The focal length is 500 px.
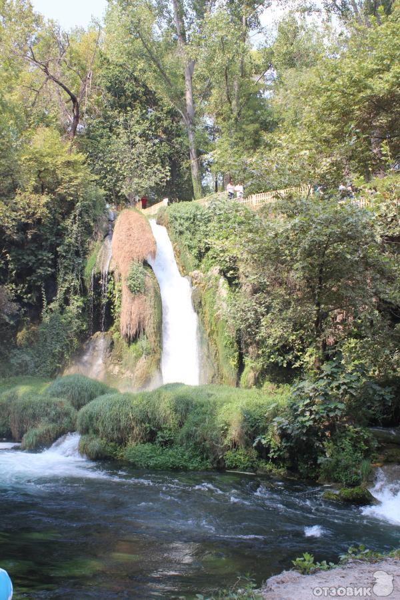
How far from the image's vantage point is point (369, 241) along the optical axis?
955cm

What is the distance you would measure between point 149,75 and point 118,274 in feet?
57.9

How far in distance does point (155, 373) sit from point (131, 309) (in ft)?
7.82

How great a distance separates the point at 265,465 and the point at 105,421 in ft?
12.6

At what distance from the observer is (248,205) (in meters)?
21.2

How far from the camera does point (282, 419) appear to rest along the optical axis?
10188 mm

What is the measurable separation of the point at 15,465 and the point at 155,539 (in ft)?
16.6

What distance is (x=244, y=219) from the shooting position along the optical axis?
36.4 ft

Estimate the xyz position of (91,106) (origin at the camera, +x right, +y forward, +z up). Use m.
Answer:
(-6.38, 29.52, 11.33)

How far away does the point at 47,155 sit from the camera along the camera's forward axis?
773 inches

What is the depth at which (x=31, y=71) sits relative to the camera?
2878 centimetres

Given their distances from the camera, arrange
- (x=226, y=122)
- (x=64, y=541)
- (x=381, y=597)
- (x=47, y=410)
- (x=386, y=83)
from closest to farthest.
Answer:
(x=381, y=597), (x=64, y=541), (x=47, y=410), (x=386, y=83), (x=226, y=122)

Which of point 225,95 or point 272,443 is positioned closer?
point 272,443

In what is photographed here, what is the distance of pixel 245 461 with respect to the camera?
1102cm

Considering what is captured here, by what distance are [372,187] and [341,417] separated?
19.1ft

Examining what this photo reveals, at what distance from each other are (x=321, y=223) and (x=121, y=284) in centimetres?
1008

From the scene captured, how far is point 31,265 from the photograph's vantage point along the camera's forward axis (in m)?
19.3

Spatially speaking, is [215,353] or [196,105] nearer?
[215,353]

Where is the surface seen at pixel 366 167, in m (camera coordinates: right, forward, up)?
(5.46, 16.56, 4.37)

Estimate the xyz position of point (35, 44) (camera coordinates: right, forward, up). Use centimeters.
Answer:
(-913, 2794, 1415)

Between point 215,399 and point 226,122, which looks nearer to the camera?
point 215,399

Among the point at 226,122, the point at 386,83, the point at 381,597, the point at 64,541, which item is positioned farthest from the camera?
the point at 226,122

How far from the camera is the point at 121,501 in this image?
28.4ft
